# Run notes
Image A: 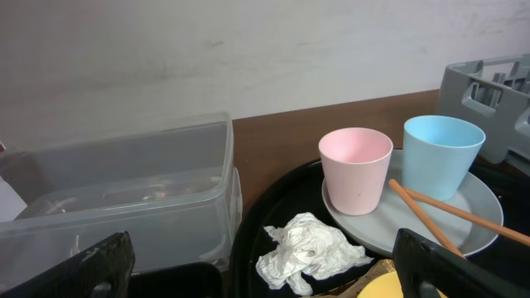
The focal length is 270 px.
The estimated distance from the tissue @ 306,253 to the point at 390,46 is 52.1 cm.
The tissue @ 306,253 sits 24.0 cm from the camera.
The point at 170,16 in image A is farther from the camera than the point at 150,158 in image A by 9.4 cm.
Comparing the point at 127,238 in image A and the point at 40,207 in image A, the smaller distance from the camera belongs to the point at 127,238 in image A.
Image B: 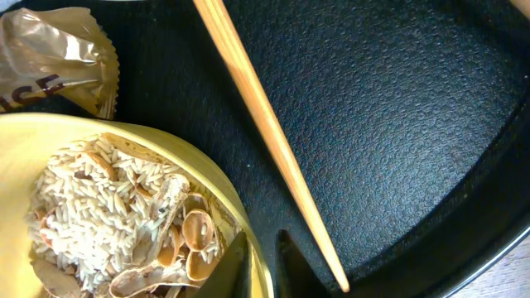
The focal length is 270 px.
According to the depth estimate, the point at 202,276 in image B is 11.1 cm from the camera.
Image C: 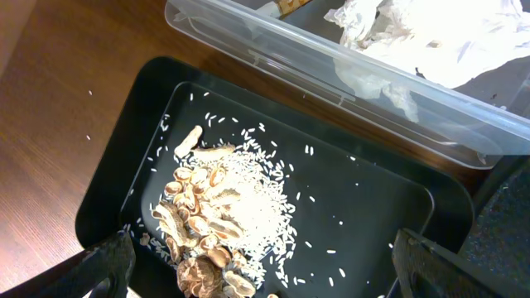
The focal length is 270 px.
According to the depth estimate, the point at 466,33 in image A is 58.7 cm from the camera.
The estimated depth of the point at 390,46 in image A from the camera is 58.0 cm.
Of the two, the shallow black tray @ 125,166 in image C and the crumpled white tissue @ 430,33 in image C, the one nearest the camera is the crumpled white tissue.
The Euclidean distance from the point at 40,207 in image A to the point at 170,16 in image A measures 39.1 cm.
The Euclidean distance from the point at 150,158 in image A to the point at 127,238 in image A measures 34.8 cm.
